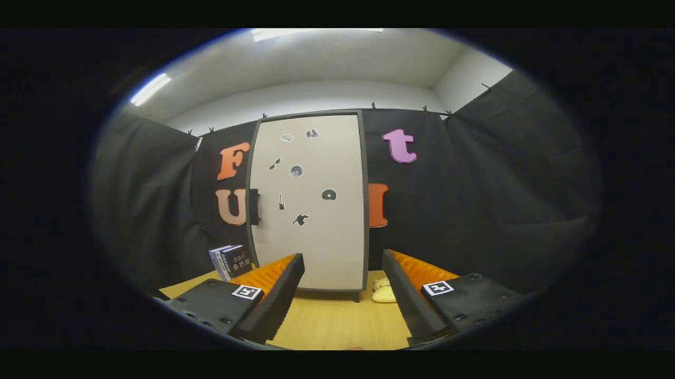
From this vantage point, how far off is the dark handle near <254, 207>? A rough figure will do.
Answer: 57 cm
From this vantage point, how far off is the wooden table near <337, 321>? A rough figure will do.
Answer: 45 cm
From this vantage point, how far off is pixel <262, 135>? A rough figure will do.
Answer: 59 cm
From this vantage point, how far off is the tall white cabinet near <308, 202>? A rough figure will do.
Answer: 59 cm
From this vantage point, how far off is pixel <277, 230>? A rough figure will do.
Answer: 59 cm
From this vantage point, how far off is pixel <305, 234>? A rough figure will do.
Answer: 59 cm
